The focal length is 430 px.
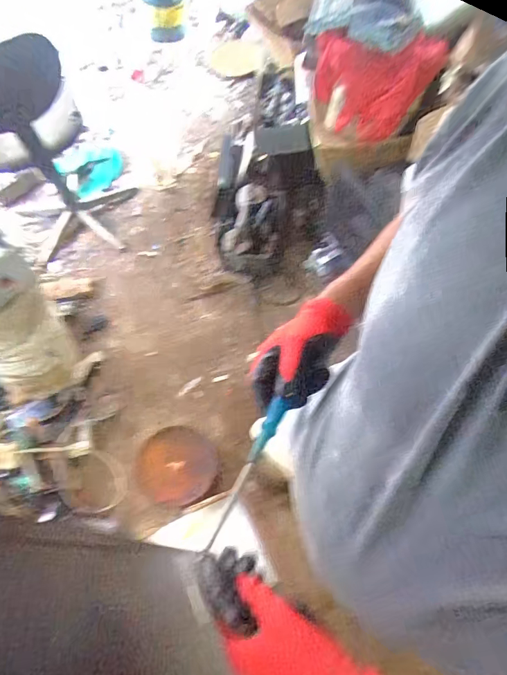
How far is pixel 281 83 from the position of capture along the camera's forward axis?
5.682ft

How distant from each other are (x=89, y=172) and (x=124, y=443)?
45.28 inches

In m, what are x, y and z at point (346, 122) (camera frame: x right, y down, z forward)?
(0.295, -0.681, 1.350)

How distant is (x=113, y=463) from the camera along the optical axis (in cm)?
140.6

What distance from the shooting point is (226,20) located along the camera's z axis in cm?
238.9

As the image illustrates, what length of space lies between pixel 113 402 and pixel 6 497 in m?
0.41

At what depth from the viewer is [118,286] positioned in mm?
1728

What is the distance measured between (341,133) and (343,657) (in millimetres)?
1389

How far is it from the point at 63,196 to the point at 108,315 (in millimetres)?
576

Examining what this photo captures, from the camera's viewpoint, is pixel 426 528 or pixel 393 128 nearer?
pixel 426 528

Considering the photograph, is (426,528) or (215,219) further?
(215,219)

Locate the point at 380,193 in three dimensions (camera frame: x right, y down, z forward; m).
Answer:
(0.410, -0.464, 1.375)

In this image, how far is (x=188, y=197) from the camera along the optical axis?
6.168 feet

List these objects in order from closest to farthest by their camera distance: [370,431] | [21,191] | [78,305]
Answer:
[370,431] → [78,305] → [21,191]

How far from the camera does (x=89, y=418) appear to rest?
140.0cm

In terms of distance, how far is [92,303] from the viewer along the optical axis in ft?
5.54

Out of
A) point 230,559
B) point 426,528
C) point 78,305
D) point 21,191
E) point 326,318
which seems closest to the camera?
point 426,528

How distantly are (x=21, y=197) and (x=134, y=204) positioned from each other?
1.607ft

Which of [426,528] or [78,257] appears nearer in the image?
[426,528]

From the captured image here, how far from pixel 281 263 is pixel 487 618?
1500mm

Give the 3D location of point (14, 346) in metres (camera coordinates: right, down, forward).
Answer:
(-0.681, 0.027, 1.213)

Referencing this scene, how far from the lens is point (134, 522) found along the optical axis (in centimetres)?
136.3

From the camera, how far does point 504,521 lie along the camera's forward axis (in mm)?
245
